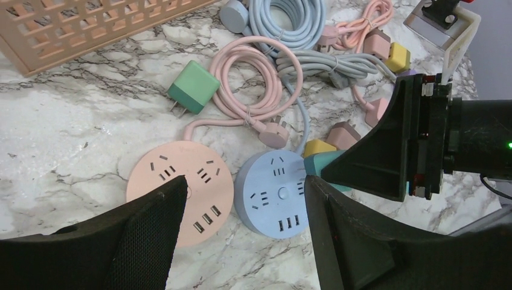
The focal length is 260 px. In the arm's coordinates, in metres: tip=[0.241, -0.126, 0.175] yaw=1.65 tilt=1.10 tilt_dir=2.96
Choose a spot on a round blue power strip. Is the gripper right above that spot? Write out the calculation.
Round blue power strip: pixel (271, 176)
Spot straight below the gripper: (184, 185)
Error right in the picture ≈ 0.096 m
Error up in the picture ≈ 0.011 m
Picture right, in the arm's axes = (cos(yaw), sin(yaw)) = (cos(1.65), sin(1.65)) = (-0.079, 0.997)
Picture up, in the arm's axes = (-sin(yaw), cos(yaw)) = (-0.997, -0.079)
Move = error right × picture right + error up × picture up = 0.096 × (-0.079, 0.997) + 0.011 × (-0.997, -0.079) = (-0.019, 0.095) m
Goal = tip + move = (0.241, -0.126) + (-0.019, 0.095) = (0.222, -0.031) m
Distance to move = √((-0.019)² + 0.095²) = 0.097 m
Lined up (within 0.02 m)? 0.097 ≥ 0.02, so no
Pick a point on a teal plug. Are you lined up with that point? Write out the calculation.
Teal plug: pixel (194, 87)
Spot straight below the gripper: (184, 185)
Error right in the picture ≈ -0.001 m
Error up in the picture ≈ 0.103 m
Picture right, in the arm's axes = (cos(yaw), sin(yaw)) = (cos(1.65), sin(1.65)) = (-0.079, 0.997)
Picture up, in the arm's axes = (-sin(yaw), cos(yaw)) = (-0.997, -0.079)
Move = error right × picture right + error up × picture up = -0.001 × (-0.079, 0.997) + 0.103 × (-0.997, -0.079) = (-0.103, -0.009) m
Goal = tip + move = (0.241, -0.126) + (-0.103, -0.009) = (0.138, -0.135) m
Distance to move = √((-0.103)² + (-0.009)²) = 0.103 m
Lined up (within 0.02 m)? 0.103 ≥ 0.02, so no
